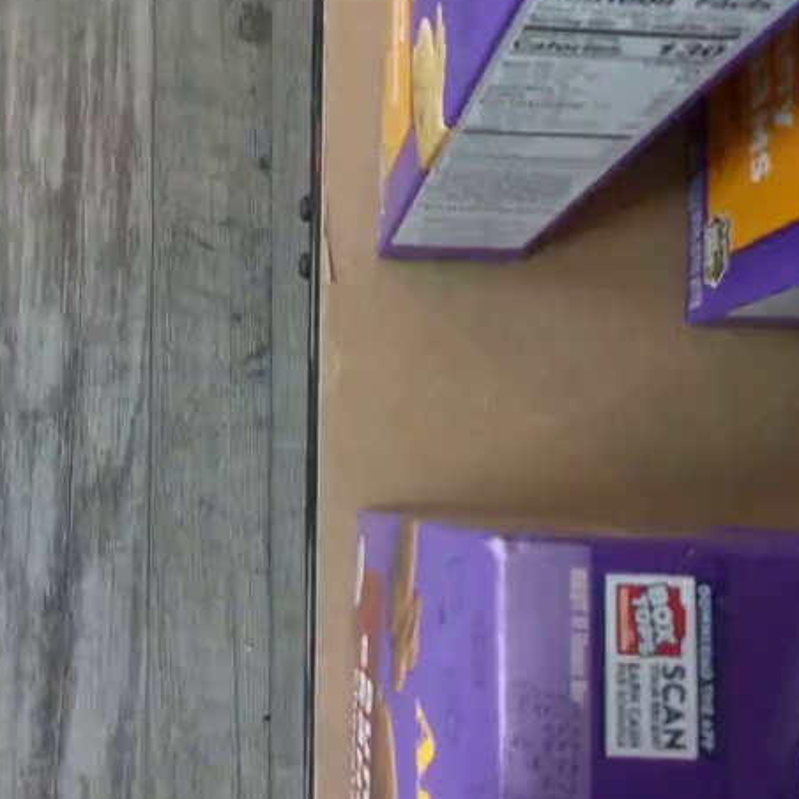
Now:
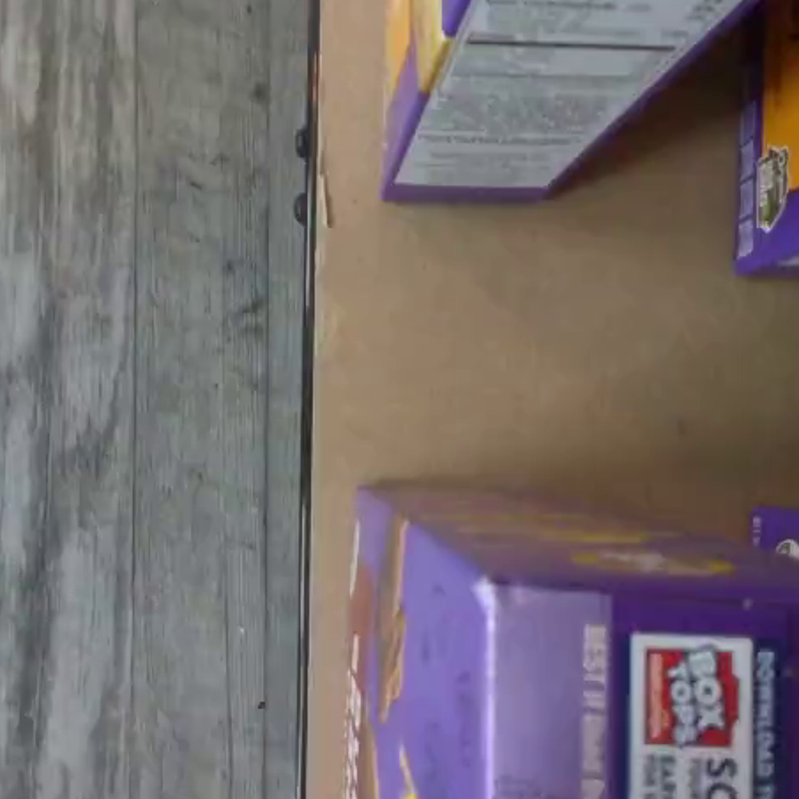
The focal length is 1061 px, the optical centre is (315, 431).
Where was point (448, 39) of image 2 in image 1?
[448, 129]
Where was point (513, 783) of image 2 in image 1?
[519, 686]
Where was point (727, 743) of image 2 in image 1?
[678, 654]
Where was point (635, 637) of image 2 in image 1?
[608, 576]
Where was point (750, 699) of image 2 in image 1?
[694, 621]
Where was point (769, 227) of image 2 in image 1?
[715, 283]
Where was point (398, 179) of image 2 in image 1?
[395, 240]
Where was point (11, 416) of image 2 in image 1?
[37, 452]
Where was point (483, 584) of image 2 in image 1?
[495, 540]
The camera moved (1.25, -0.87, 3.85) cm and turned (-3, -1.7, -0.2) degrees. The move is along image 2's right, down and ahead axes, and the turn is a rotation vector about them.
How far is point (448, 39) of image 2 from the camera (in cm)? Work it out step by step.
In image 1: (448, 129)
Lens distortion: small
With the camera's turn undone = (448, 129) rotated by (3, 1.7, 0.2) degrees = (484, 67)
Parallax in x = 484 − 448 = 36 px
Pixels from centre = 484 − 315 = 169 px
Depth = (focal length × move right − pixels from centre × move ahead) ÷ parallax = (1061 × 1.25 − 169 × 3.85) ÷ 36 = (1326.25 − 650.65) ÷ 36 = 675.6 ÷ 36 = 18.8 cm
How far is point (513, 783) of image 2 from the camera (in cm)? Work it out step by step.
In image 1: (519, 686)
Lens distortion: small
With the camera's turn undone = (519, 686) rotated by (3, 1.7, 0.2) degrees = (549, 630)
Parallax in y = 630 − 783 = -153 px
Pixels from centre = 630 − 431 = 199 px
Depth = (focal length × move down − pixels from centre × move ahead) ÷ parallax = (1061 × (-0.87) − 199 × 3.85) ÷ (-153) = (-923.07 − 766.15) ÷ (-153) = -1689.22 ÷ (-153) = 11.0 cm
